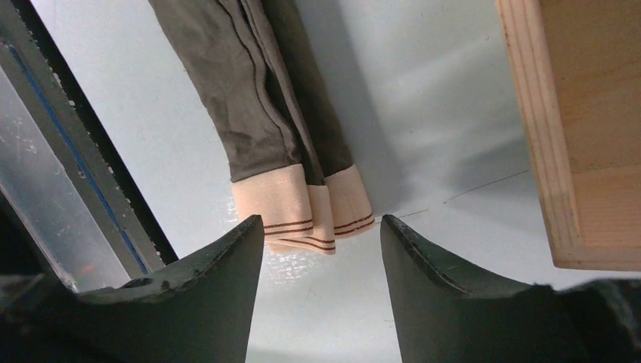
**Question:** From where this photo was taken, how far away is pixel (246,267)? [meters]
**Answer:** It's 0.11 meters away.

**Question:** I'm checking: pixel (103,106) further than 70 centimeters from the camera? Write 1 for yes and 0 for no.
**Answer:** 0

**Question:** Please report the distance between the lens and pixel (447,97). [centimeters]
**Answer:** Estimated at 13 centimeters.

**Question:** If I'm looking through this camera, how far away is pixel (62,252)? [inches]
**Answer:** Close to 24 inches.

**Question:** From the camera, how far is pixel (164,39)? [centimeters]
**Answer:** 22 centimeters.

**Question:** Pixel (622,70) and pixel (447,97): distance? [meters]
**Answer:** It comes to 0.05 meters.

